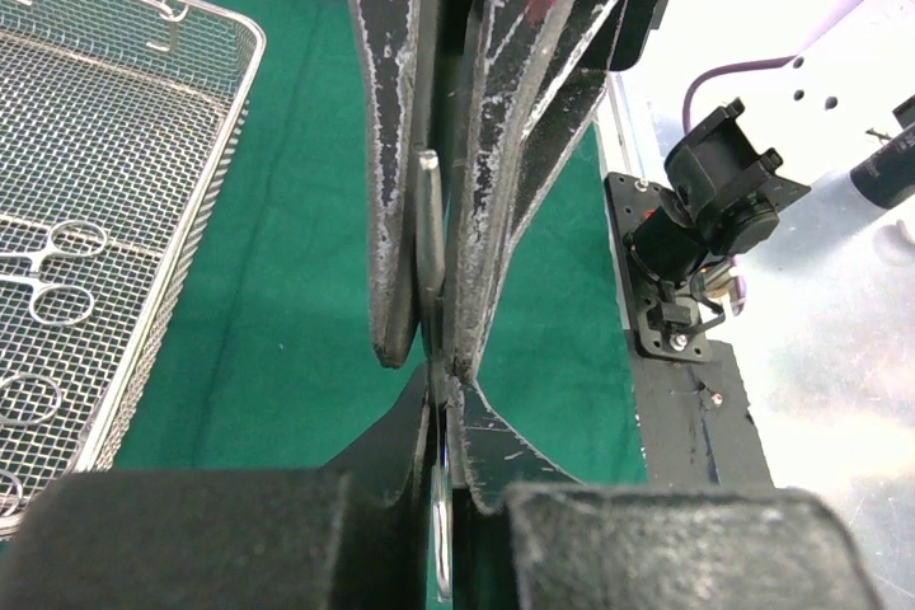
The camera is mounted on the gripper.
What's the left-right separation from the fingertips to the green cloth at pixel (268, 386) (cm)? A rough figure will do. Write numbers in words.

Left: ten centimetres

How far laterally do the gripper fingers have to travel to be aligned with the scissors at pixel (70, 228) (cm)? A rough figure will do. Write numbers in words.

Left: twenty-three centimetres

